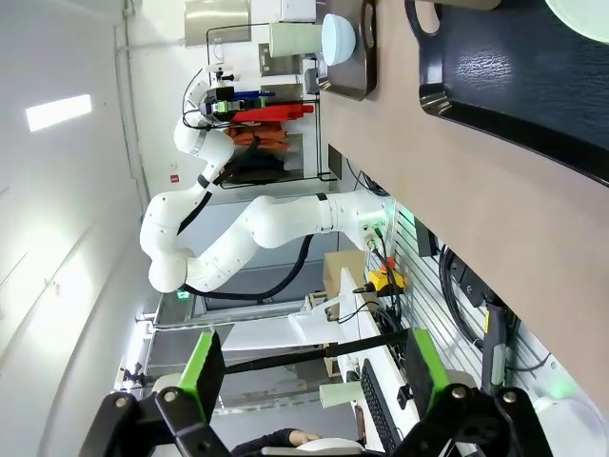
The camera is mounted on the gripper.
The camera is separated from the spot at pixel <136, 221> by 411 centimeters.
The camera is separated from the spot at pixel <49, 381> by 166 centimeters.
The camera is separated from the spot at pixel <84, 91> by 277 centimeters.
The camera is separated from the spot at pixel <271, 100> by 432 centimeters.
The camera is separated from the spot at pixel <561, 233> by 23 centimeters.
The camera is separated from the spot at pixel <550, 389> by 38 centimeters.
